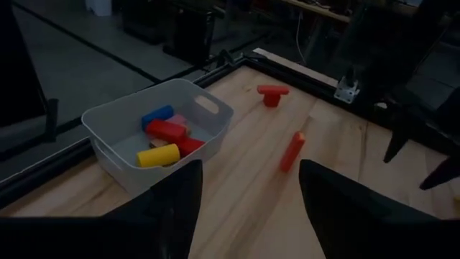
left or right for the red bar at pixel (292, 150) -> right
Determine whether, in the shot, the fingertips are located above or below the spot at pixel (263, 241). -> above
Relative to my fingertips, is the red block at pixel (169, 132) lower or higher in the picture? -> higher
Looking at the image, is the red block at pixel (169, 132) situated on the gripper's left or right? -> left
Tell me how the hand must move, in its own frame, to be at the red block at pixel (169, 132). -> left 11.4 cm, then down 7.7 cm, then forward 26.6 cm
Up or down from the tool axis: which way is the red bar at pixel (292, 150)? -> down
